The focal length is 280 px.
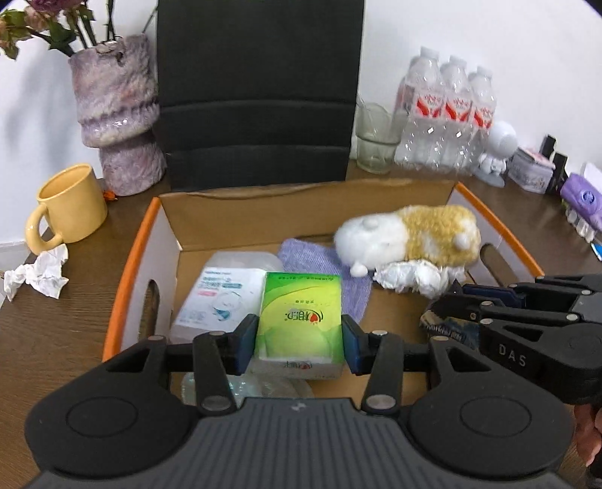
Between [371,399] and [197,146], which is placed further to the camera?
[197,146]

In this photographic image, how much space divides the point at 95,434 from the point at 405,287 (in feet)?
0.779

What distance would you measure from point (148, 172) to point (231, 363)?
1.241ft

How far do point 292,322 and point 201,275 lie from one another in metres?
0.096

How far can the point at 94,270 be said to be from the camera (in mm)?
260

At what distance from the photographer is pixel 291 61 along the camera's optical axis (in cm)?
27.9

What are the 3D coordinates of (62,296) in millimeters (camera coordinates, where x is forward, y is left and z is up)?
(228, 265, -50)

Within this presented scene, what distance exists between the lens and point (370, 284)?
253 millimetres

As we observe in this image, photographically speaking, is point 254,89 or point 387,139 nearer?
point 254,89

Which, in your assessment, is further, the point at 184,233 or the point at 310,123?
the point at 310,123

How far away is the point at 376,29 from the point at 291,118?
0.231 meters

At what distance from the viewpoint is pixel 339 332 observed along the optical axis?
0.140 meters

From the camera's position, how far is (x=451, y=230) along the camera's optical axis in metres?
0.203

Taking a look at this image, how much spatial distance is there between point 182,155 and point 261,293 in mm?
257

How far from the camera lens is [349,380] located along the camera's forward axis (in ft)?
0.630

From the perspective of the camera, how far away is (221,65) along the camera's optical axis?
0.274 meters

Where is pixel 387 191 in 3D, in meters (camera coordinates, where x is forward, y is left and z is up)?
(0.280, -0.092, 0.063)

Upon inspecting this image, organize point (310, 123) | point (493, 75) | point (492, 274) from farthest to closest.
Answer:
point (493, 75), point (310, 123), point (492, 274)

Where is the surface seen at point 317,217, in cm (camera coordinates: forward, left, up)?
(28.7, -1.8, 3.5)

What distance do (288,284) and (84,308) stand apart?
0.226 m

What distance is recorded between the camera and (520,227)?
359mm

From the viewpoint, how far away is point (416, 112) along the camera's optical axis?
1.274ft

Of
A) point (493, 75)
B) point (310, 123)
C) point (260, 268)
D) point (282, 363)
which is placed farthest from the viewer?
point (493, 75)
